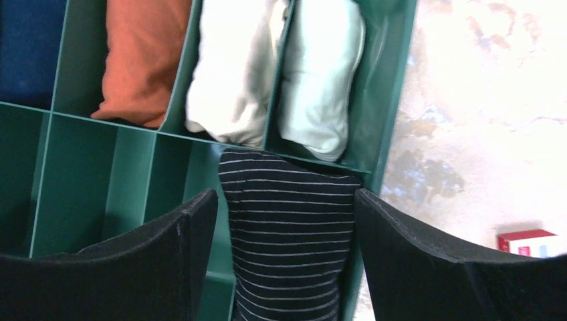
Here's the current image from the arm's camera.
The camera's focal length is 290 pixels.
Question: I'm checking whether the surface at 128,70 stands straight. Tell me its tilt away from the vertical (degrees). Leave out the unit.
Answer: 76

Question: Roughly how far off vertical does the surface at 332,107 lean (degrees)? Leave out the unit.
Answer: 61

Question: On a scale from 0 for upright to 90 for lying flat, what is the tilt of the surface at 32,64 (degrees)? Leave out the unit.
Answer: 74

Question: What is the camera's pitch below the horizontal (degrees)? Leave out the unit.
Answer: 88

